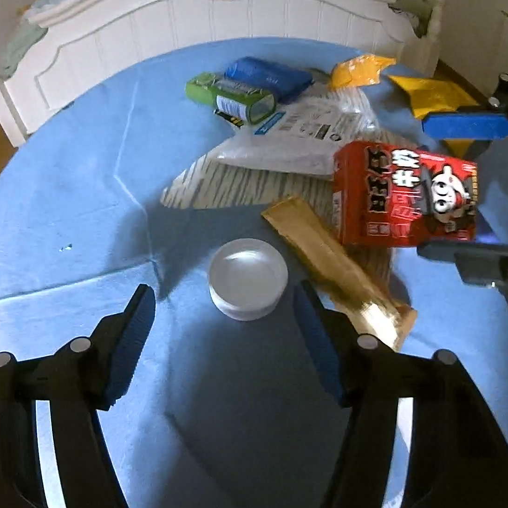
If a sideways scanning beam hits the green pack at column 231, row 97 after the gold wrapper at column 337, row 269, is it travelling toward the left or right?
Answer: left
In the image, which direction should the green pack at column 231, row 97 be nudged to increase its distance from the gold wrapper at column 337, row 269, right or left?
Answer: left
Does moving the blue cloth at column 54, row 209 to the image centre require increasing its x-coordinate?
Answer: yes
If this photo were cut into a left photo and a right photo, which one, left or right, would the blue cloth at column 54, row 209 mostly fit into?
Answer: left
